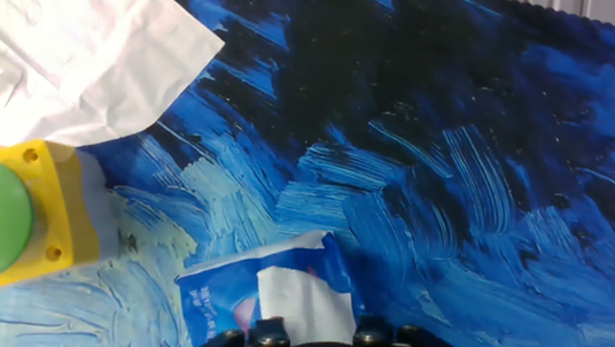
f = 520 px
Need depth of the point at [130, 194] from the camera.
Estimated at 0.341 m.
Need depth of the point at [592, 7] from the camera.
Estimated at 0.346 m.
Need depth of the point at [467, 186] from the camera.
Estimated at 0.333 m.
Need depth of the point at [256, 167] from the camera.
Estimated at 0.340 m.
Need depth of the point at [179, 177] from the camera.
Estimated at 0.341 m.
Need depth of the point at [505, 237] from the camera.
Estimated at 0.328 m.
